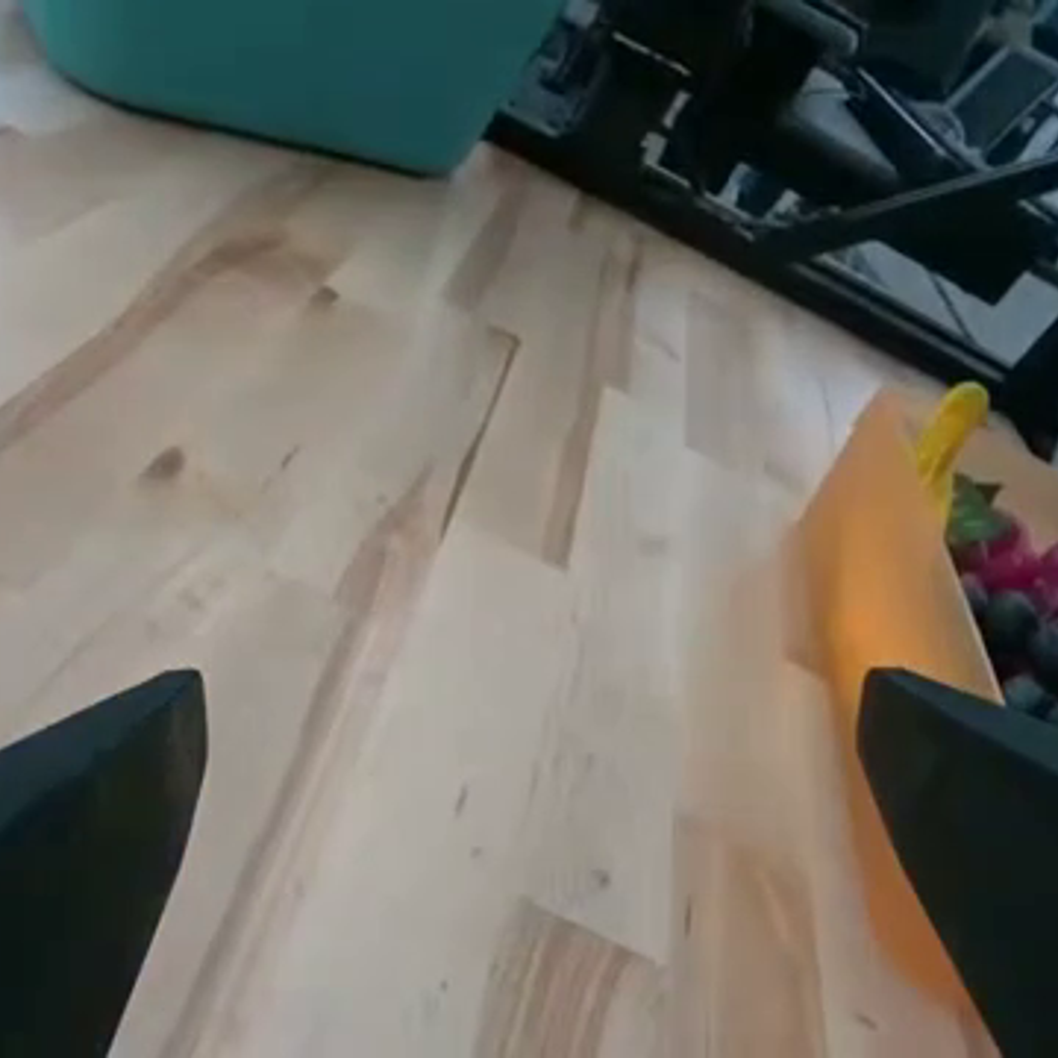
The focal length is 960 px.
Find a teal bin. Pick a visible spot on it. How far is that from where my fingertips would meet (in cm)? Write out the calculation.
Where the fingertips would meet: pixel (542, 705), depth ≈ 11.0 cm
Teal bin: pixel (365, 77), depth ≈ 47.4 cm
Ahead = object depth − fingertip depth = 47.4 − 11.0 = 36.4 cm
Right of the fingertips ≈ -5.4 cm
Down from the fingertips ≈ -25.0 cm
Distance = √(ahead² + right² + down²) = √(36.4² + (-5.4)² + (-25.0)²) = 44.5 cm
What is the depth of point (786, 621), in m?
0.36
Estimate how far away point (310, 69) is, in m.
0.46
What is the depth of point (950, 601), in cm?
29.8
